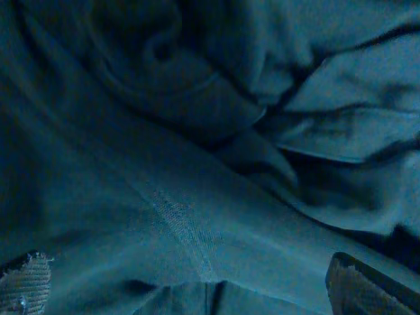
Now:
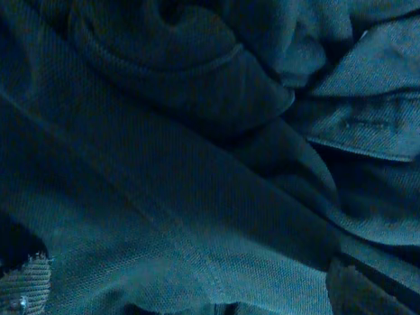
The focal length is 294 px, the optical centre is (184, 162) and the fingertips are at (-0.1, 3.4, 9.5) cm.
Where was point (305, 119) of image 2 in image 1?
[276, 130]
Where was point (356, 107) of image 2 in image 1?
[317, 120]
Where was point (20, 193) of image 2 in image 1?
[49, 187]
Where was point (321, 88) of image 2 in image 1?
[289, 105]
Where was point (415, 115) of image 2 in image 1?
[364, 126]
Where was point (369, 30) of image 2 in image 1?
[327, 59]
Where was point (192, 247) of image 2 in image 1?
[185, 229]
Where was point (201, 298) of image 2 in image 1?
[193, 275]
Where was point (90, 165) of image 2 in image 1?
[105, 162]
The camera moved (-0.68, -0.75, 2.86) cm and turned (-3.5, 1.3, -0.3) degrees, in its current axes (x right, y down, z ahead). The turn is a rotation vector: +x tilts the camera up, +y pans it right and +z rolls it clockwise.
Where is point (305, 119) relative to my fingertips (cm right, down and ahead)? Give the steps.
In image 1: (276, 130)
Lens distortion: small
Corrected for the turn = (276, 130) rotated by (3.5, -1.3, 0.3) degrees = (270, 112)
Shift in x = 270 - 305 = -35 px
Pixels from centre = 270 - 184 = 86 px
Depth = (focal length × move right - pixels from centre × move ahead) / shift = (294 × (-0.68) - 86 × 2.86) / (-35) = (-199.92 - 245.96) / (-35) = -445.88 / (-35) = 12.7 cm
Right of the camera = (x - centre x) × depth / focal length = (305 - 184) × 12.7 / 294 = 5.2 cm
Down from the camera = (y - centre y) × depth / focal length = (119 - 162) × 12.7 / 294 = -1.9 cm
Offset = (right, down, depth) - fingertips = (5.2, -1.9, 12.7) - (-0.1, 3.4, 9.5) = (5.3, -5.3, 3.2) cm
Between the fingers? no
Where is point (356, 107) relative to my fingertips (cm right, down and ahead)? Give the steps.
In image 1: (317, 120)
Lens distortion: small
Corrected for the turn = (317, 120) rotated by (3.5, -1.3, 0.3) degrees = (311, 103)
Shift in x = 311 - 356 = -45 px
Pixels from centre = 311 - 184 = 127 px
Depth = (focal length × move right - pixels from centre × move ahead) / shift = (294 × (-0.68) - 127 × 2.86) / (-45) = (-199.92 - 363.22) / (-45) = -563.14 / (-45) = 12.5 cm
Right of the camera = (x - centre x) × depth / focal length = (356 - 184) × 12.5 / 294 = 7.3 cm
Down from the camera = (y - centre y) × depth / focal length = (107 - 162) × 12.5 / 294 = -2.3 cm
Offset = (right, down, depth) - fingertips = (7.3, -2.3, 12.5) - (-0.1, 3.4, 9.5) = (7.4, -5.7, 3.0) cm
Between the fingers? no
